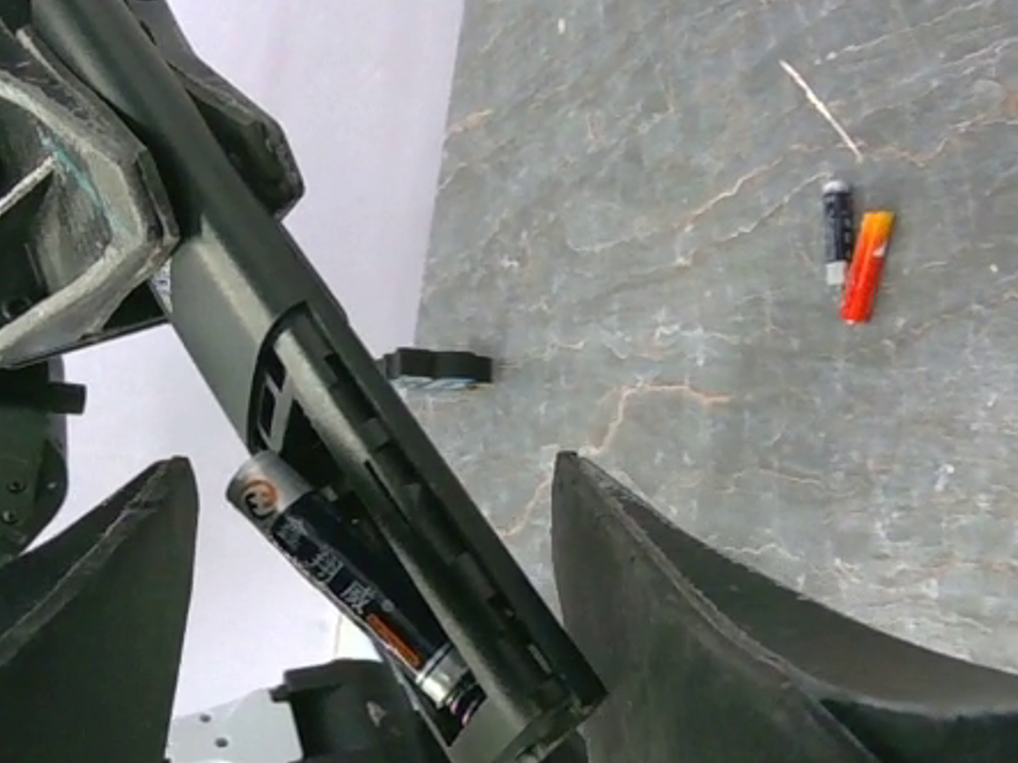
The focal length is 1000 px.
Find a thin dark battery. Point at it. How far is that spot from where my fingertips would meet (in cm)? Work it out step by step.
Where the fingertips would meet: at (371, 478), depth: about 14.9 cm
Thin dark battery: at (835, 194), depth: about 39.3 cm
Ahead = object depth - fingertip depth = 39.3 - 14.9 = 24.4 cm
Right of the fingertips: about 18.2 cm
Down from the fingertips: about -8.4 cm
Straight-line distance = sqrt(ahead^2 + right^2 + down^2) = sqrt(24.4^2 + 18.2^2 + (-8.4)^2) = 31.6 cm
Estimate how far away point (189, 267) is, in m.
0.150
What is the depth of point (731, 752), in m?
0.072
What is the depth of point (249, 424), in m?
0.149
